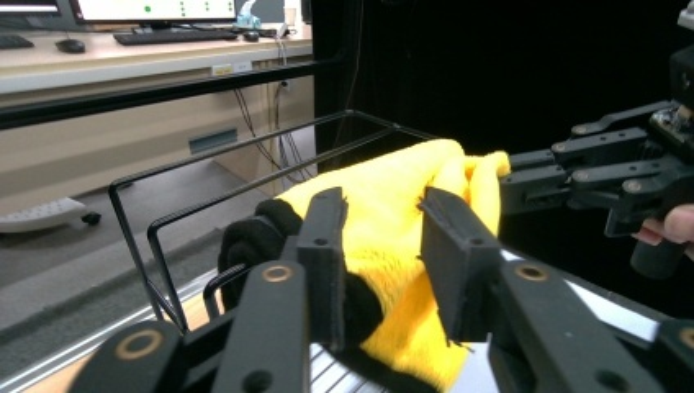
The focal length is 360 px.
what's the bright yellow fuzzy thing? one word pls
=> Cloth
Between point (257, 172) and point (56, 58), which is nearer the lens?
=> point (56, 58)
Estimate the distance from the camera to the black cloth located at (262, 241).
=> 0.15 m
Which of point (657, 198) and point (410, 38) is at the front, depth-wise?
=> point (657, 198)
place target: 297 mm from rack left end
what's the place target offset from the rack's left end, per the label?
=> 297 mm
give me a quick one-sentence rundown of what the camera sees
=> Dark gripper jaws are in front of a bunched yellow and black cloth by a black wire rack, with another gripper on the right and a desk with computer gear behind.
